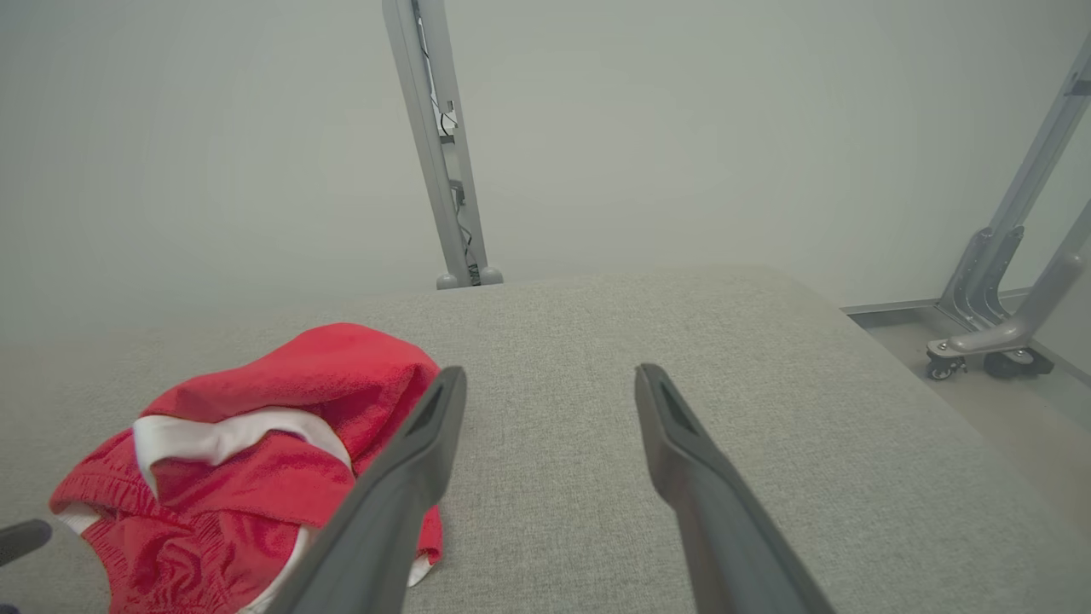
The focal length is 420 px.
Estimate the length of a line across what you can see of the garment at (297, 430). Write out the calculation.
Physical size ≈ 17.7 cm
Edges: (111, 587), (403, 342)
Size in the image = sqrt((403 - 111)^2 + (587 - 342)^2) = 381 px
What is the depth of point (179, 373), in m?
0.345
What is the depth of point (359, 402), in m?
0.210
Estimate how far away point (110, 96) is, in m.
0.527
